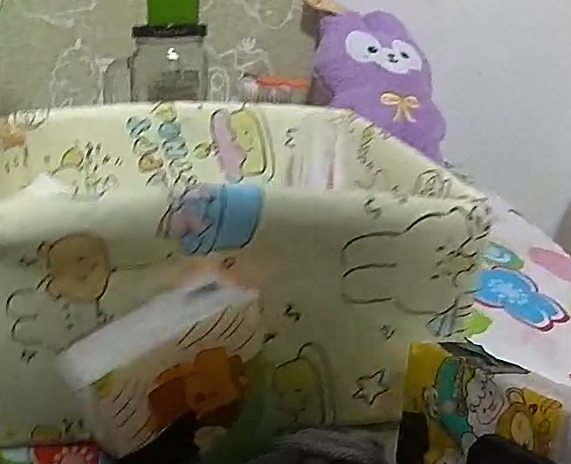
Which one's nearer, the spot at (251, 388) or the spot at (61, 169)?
the spot at (251, 388)
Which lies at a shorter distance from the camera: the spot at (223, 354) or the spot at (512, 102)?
the spot at (223, 354)
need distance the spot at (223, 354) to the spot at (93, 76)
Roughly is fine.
57 cm
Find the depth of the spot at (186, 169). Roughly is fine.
29 cm
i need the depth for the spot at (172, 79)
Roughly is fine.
50 cm
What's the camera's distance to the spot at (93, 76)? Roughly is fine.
62 cm
